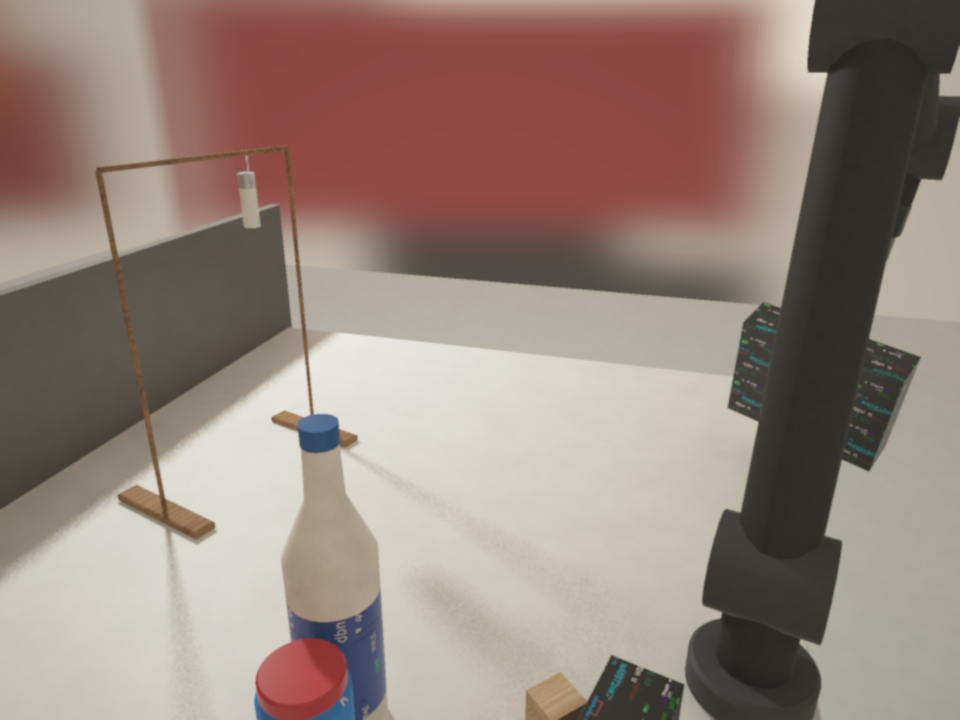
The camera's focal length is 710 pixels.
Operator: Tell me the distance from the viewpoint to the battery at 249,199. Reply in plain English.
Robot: Depth: 921 millimetres.
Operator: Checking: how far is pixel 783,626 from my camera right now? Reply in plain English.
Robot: It's about 584 millimetres away.
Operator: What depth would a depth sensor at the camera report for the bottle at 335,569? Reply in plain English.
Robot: About 527 millimetres from the camera.
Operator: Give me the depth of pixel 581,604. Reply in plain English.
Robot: That's 771 millimetres.
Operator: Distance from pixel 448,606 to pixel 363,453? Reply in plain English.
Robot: About 357 millimetres apart.
